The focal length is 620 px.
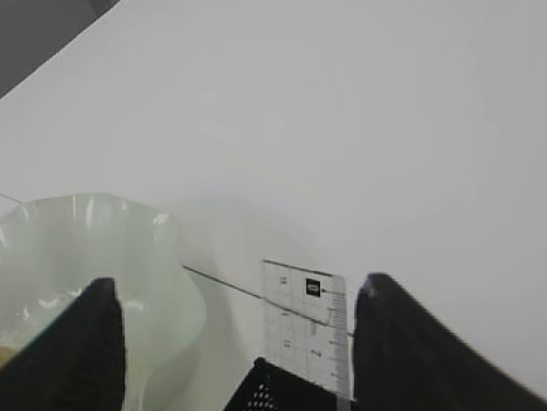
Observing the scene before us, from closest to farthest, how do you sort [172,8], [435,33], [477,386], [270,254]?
1. [477,386]
2. [270,254]
3. [435,33]
4. [172,8]

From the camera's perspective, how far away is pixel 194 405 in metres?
0.33

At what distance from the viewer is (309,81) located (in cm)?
51.0

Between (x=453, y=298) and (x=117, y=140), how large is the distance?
328 millimetres

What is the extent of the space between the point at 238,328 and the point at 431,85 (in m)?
0.23

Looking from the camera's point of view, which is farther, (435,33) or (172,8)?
(172,8)

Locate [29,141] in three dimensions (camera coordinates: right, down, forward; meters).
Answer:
(-0.236, -0.061, 0.586)

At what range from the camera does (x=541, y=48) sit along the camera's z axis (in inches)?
17.56

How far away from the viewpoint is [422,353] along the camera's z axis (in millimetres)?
91

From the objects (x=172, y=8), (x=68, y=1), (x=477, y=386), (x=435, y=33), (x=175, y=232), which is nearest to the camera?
(x=477, y=386)

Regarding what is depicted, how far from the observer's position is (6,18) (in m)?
1.09

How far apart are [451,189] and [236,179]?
15.1cm

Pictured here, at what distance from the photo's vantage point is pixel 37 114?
0.62 metres

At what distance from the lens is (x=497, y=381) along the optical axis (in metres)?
0.09

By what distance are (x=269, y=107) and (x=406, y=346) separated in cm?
42.1

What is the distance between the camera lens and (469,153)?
1.295ft

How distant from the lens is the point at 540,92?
414mm

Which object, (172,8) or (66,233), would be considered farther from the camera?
(172,8)

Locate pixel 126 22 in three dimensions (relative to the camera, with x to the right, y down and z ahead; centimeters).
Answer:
(-17.8, -22.2, 73.0)

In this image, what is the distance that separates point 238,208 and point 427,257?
0.442ft

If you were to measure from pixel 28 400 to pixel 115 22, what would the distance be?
2.391 feet

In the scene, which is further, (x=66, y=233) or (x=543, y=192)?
(x=66, y=233)

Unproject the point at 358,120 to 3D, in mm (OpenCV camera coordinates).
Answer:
(62, -62, 452)
